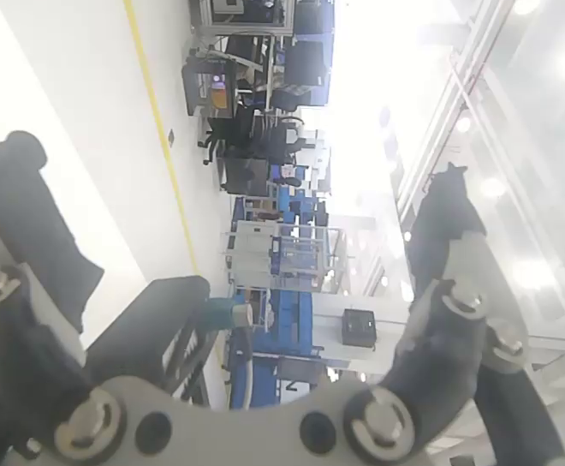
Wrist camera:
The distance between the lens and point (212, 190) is 4.63 m.
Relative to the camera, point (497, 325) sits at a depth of 0.10 m.
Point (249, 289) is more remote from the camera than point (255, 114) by 1.51 m.
